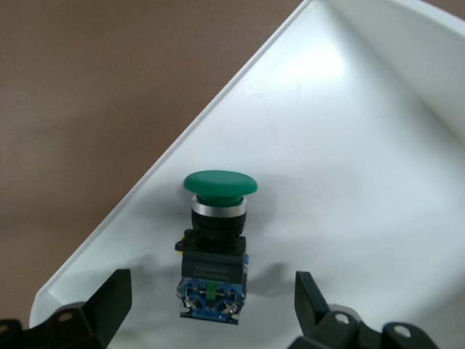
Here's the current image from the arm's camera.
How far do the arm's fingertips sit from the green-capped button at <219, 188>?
53 millimeters
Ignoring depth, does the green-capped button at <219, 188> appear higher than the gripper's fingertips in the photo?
yes
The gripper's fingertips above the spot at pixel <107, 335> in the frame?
yes
